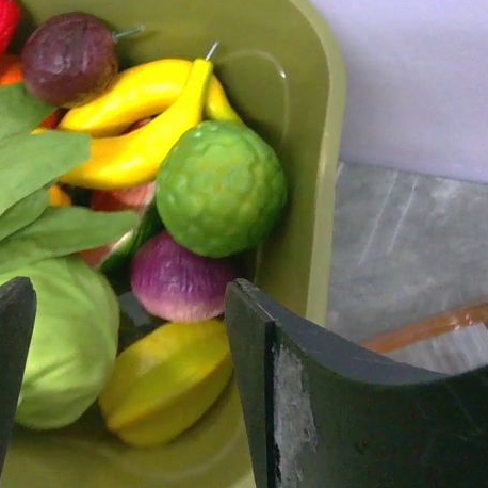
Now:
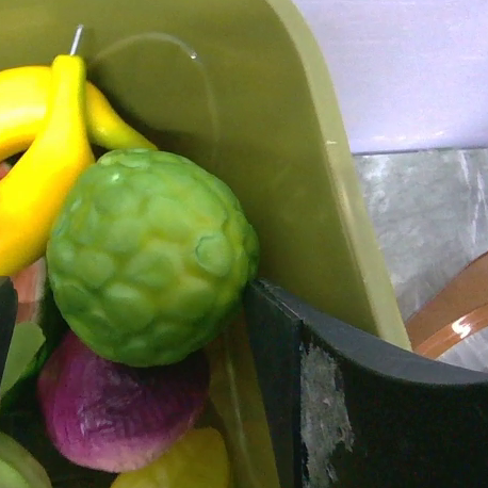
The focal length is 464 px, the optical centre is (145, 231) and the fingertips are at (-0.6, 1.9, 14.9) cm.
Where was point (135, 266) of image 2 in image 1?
[196, 182]
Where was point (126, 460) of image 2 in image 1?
[179, 308]
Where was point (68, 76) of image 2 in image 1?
[200, 71]
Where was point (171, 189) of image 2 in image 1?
[223, 141]
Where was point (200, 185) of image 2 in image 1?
[243, 142]
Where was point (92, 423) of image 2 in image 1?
[166, 278]
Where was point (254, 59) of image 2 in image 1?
[310, 78]
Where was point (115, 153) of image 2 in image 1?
[207, 121]
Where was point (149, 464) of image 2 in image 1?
[190, 319]
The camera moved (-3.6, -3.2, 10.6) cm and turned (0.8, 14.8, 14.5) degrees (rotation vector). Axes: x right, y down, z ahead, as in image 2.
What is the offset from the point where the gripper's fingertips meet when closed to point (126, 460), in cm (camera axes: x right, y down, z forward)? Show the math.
Same point in image 1: (179, 308)
Lens distortion: small
Without the rotation = (179, 308) rotated by (-0.8, -14.8, -14.5) degrees = (79, 320)
Disparity in y = 320 - 460 = -140 px
Pixels from centre = 320 - 231 = 89 px
Depth = (focal length * move down - pixels from centre * move ahead) / disparity = (464 * (-3.2) - 89 * 10.6) / (-140) = (-1484.8 - 943.4) / (-140) = -2428.2 / (-140) = 17.3 cm
Right of the camera = (x - centre x) * depth / focal length = (126 - 145) * 17.3 / 464 = -0.7 cm
Down from the camera = (y - centre y) * depth / focal length = (460 - 231) * 17.3 / 464 = 8.5 cm
Offset = (right, down, depth) - fingertips = (-0.7, 8.5, 17.3) - (-0.6, 1.9, 14.9) = (-0.1, 6.6, 2.4) cm
Would the fingertips close on that exact spot? no
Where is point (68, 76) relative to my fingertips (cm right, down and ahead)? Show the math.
Same point in image 1: (200, 71)
Lens distortion: small
Without the rotation = (200, 71) rotated by (-0.8, -14.8, -14.5) degrees = (39, 83)
Disparity in x = 39 - 68 = -29 px
Pixels from centre = 39 - 145 = -106 px
Depth = (focal length * move right - pixels from centre * move ahead) / disparity = (464 * (-3.6) - (-106) * 10.6) / (-29) = (-1670.4 - (-1123.6)) / (-29) = -546.8 / (-29) = 18.9 cm
Right of the camera = (x - centre x) * depth / focal length = (68 - 145) * 18.9 / 464 = -3.1 cm
Down from the camera = (y - centre y) * depth / focal length = (76 - 231) * 18.9 / 464 = -6.3 cm
Offset = (right, down, depth) - fingertips = (-3.1, -6.3, 18.9) - (-0.6, 1.9, 14.9) = (-2.5, -8.2, 4.0) cm
Would the fingertips close on that exact spot? no
